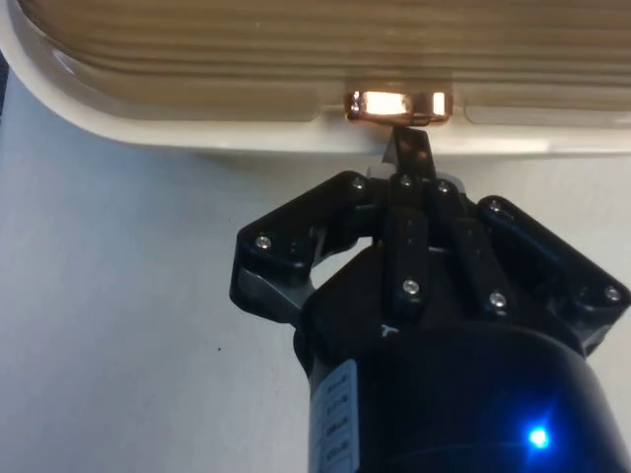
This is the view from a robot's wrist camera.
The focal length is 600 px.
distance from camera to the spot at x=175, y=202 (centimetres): 43.4
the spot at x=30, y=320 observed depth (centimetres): 44.4
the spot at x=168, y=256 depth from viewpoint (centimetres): 44.0
